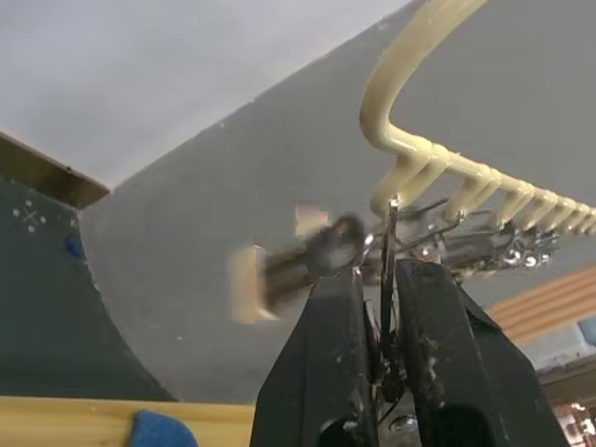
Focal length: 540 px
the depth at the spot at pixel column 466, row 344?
0.068 m

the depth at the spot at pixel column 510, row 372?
0.066 m

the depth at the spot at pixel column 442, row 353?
0.067 m

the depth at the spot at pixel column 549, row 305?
0.496 m

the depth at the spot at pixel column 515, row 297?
0.513 m

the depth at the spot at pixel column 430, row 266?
0.088 m

